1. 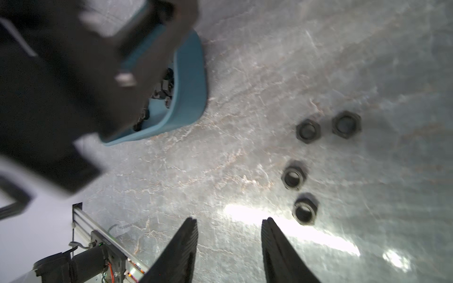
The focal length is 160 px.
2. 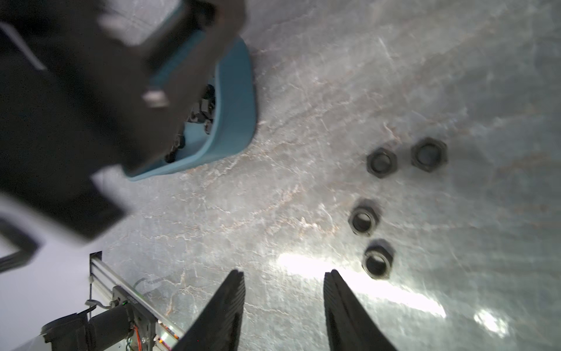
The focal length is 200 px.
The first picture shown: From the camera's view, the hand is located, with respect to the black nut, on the left.
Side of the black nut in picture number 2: right.
